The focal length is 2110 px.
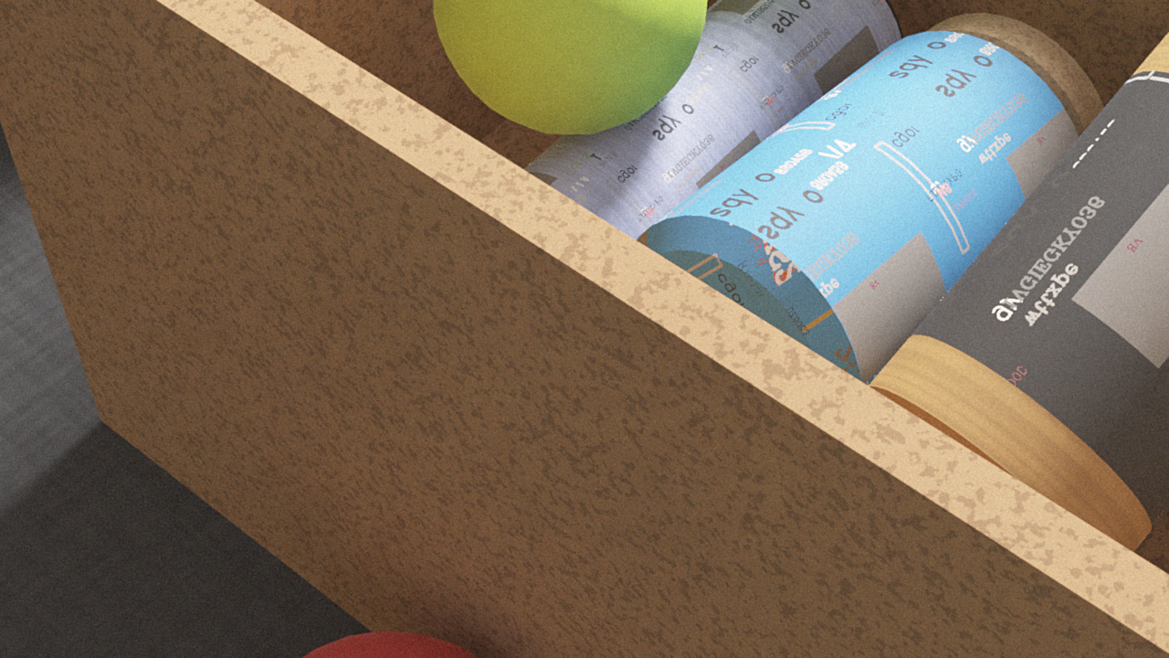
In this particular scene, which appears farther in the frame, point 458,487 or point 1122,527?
point 458,487

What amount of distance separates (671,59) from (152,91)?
141 mm

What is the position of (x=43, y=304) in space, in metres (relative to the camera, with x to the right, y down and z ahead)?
(-0.172, -0.008, 0.670)

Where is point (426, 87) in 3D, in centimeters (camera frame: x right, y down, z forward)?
(-5.0, -7.6, 66.3)

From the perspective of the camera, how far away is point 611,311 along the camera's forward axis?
1.272 feet

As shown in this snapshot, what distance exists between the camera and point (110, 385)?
613 mm

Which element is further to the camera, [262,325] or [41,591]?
[41,591]

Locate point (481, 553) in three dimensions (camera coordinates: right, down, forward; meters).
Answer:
(-0.024, 0.053, 0.503)

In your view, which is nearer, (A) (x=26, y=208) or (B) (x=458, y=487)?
(B) (x=458, y=487)

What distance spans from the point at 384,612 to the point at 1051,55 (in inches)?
9.12

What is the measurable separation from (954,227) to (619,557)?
0.12 m

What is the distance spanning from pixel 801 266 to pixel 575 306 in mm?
97

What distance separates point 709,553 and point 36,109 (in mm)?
210

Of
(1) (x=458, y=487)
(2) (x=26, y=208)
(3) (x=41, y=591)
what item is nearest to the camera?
(1) (x=458, y=487)

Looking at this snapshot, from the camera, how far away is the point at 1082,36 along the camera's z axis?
617 millimetres

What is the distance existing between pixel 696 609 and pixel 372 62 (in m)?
0.25

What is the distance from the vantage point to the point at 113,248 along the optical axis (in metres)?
0.54

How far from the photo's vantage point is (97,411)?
0.64 meters

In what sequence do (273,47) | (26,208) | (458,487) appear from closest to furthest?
(273,47) → (458,487) → (26,208)

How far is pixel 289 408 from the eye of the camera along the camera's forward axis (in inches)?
20.80

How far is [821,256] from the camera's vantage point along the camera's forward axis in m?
0.48

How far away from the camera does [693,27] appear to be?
21.40 inches

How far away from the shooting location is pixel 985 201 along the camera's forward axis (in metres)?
0.51
